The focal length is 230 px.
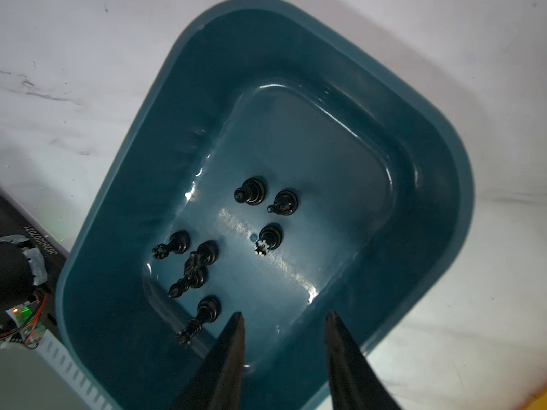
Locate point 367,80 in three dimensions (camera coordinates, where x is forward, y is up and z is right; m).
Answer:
(0.100, 0.053, 0.042)

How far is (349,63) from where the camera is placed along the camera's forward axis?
0.098 metres

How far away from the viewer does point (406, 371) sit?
0.570ft

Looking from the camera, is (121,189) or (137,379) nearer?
(121,189)

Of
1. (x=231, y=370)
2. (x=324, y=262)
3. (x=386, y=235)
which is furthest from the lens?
(x=324, y=262)

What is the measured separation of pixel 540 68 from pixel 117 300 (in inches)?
13.04

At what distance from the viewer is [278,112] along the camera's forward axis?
16.8cm

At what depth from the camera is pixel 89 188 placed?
229 millimetres

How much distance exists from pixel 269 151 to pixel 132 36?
152 mm

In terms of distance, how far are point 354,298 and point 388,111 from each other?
0.104 metres

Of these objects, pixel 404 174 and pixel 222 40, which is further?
pixel 404 174

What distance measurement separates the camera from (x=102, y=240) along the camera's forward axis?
0.163 m

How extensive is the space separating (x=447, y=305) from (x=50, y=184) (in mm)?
368

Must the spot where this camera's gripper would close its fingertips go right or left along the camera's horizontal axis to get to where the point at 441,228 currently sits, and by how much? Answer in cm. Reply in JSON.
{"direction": "right", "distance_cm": 7.5}

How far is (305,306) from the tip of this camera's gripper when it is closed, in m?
0.096

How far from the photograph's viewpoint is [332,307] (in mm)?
165

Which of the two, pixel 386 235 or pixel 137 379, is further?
pixel 137 379

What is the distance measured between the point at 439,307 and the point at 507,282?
44 millimetres

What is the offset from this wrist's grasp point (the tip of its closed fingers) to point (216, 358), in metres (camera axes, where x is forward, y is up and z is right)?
(-0.025, 0.003, -0.020)

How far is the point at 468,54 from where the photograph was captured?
0.443 ft

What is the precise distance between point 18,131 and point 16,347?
234 mm

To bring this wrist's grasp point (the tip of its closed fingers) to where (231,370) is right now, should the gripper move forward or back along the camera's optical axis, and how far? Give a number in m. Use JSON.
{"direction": "back", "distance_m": 0.021}

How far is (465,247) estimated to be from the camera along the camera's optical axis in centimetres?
15.1

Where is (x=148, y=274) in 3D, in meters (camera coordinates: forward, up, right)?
(0.219, -0.059, -0.114)

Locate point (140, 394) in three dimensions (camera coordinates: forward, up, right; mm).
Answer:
(176, -127, -95)

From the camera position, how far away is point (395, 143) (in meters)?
0.134

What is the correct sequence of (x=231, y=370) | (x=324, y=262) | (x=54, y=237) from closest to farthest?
(x=231, y=370)
(x=324, y=262)
(x=54, y=237)
